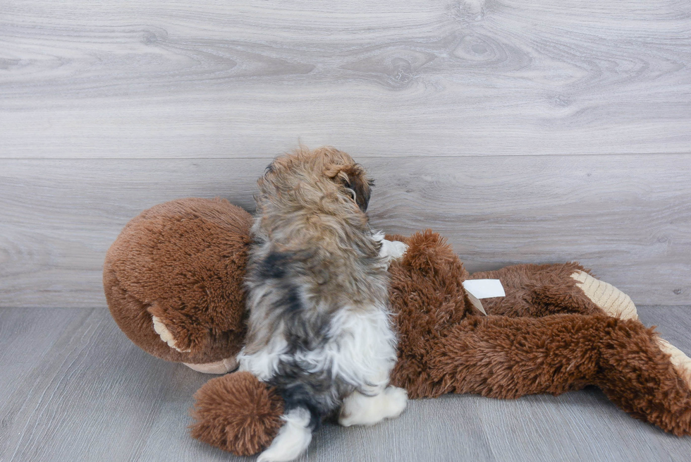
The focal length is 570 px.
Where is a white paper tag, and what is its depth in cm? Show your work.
Pixel: (484, 288)
Opposite edges: (463, 285), (505, 293)
Span in pixels = sqrt((505 - 463)^2 + (293 - 285)^2) = 43 px
True span ≈ 4.3 cm
Distance = focal length * true span / span in pixels = 570 * 4.3 / 43 = 57.0 cm
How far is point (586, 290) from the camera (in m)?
0.58
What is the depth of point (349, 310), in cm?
46.6
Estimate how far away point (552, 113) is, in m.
0.58
